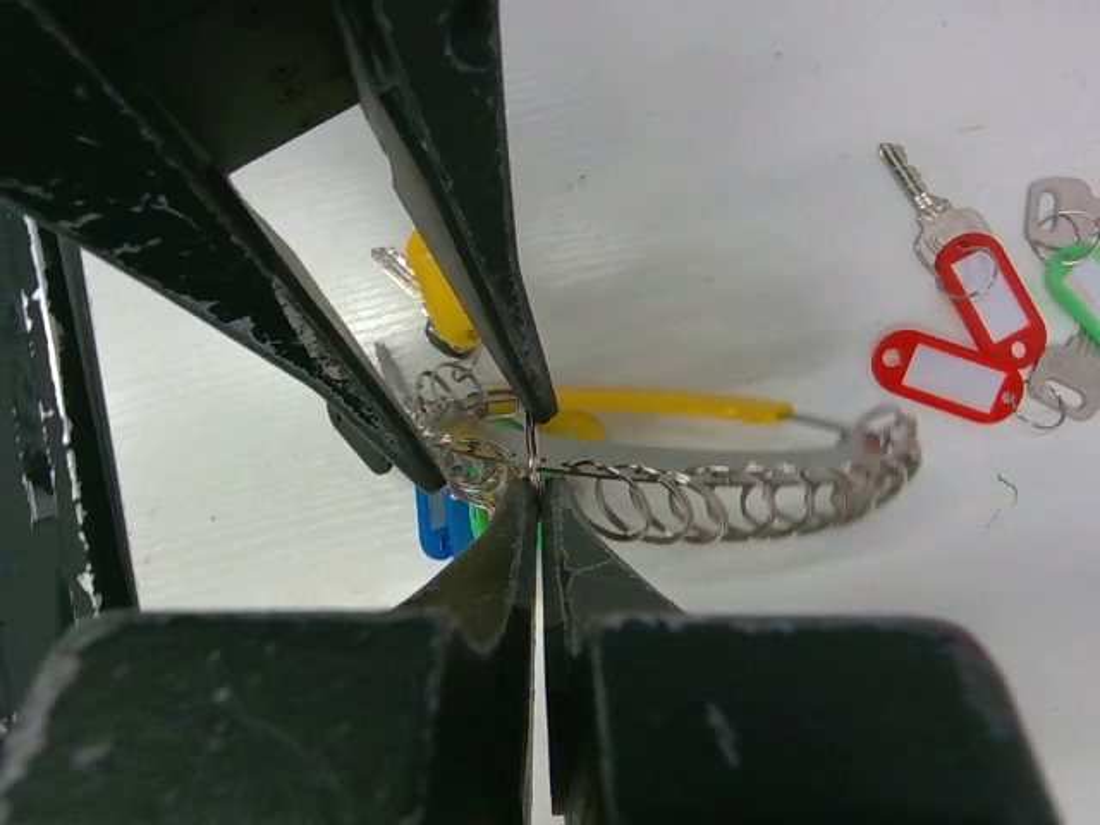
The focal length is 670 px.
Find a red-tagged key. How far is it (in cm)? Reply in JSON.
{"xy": [922, 368], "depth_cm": 22.1}
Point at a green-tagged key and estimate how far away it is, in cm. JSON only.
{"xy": [1075, 265], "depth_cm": 21.8}
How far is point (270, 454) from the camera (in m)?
0.24
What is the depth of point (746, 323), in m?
0.23
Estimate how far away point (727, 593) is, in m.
0.22
